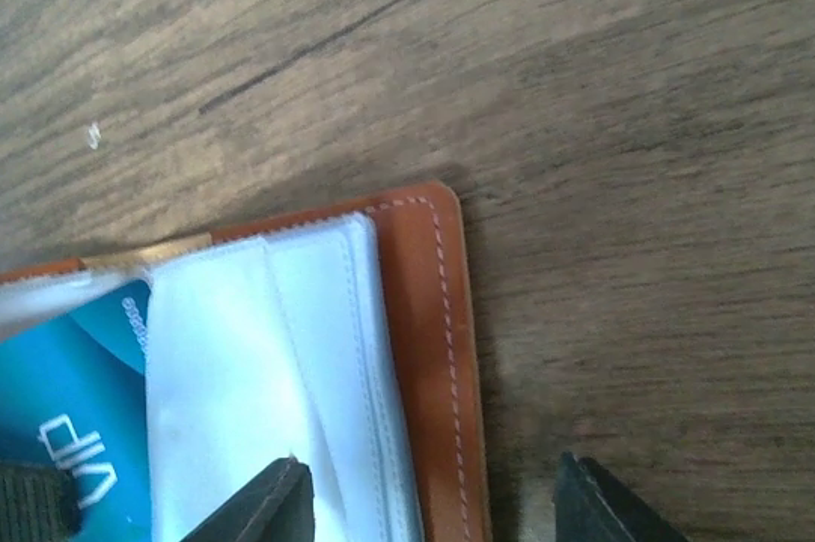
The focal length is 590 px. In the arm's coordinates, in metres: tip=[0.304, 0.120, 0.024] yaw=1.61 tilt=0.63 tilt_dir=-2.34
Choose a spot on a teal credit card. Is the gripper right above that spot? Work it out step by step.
Teal credit card: pixel (54, 396)
Going straight down, the gripper lands at: (459, 477)
Offset right in the picture ≈ -0.088 m
Offset up in the picture ≈ 0.009 m
Picture right, in the arm's axes = (cos(yaw), sin(yaw)) = (cos(1.61), sin(1.61)) = (-0.039, 0.999)
Picture up, in the arm's axes = (-sin(yaw), cos(yaw)) = (-0.999, -0.039)
Move = offset right · picture right + offset up · picture up = -0.088 · (-0.039, 0.999) + 0.009 · (-0.999, -0.039) = (-0.006, -0.088) m
New position = tip + move = (0.304, 0.120) + (-0.006, -0.088) = (0.298, 0.032) m
Distance to move = √((-0.006)² + (-0.088)²) = 0.088 m
Lined up (within 0.02 m)? 0.088 ≥ 0.02, so no
